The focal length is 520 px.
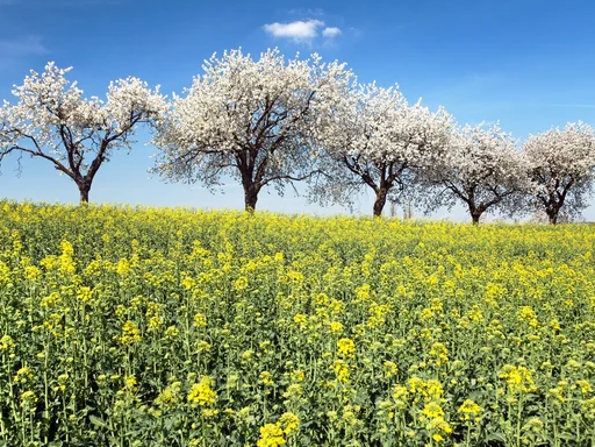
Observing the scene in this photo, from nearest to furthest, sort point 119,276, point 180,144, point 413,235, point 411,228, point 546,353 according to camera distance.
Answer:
1. point 546,353
2. point 119,276
3. point 413,235
4. point 411,228
5. point 180,144

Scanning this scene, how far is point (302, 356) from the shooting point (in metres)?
7.11

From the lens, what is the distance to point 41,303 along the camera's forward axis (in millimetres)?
8073

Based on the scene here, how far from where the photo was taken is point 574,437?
17.1 ft

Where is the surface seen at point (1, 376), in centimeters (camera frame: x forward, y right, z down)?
(660, -380, 196)

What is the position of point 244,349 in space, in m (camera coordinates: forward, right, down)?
(7.70, -0.79, 1.88)

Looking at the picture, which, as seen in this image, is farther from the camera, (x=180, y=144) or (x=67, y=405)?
(x=180, y=144)

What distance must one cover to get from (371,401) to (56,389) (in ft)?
11.8

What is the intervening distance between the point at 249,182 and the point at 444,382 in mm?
32074

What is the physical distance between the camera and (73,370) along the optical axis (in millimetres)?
6695

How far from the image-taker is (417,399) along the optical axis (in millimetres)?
5077

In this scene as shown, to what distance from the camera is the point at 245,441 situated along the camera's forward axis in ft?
16.0

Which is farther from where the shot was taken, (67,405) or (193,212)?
(193,212)

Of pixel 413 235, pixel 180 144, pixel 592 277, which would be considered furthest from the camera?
pixel 180 144

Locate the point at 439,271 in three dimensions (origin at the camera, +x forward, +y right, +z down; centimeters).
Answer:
(1355, 372, 126)

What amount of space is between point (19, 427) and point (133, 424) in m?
1.27

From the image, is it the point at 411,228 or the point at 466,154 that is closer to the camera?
the point at 411,228

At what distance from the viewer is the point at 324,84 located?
38.7 metres

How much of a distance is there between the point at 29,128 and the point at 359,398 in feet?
143

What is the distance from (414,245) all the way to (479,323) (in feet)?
36.6

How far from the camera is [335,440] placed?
15.9ft

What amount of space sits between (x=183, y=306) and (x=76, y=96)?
131 feet

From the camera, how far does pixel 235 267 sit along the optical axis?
1229cm
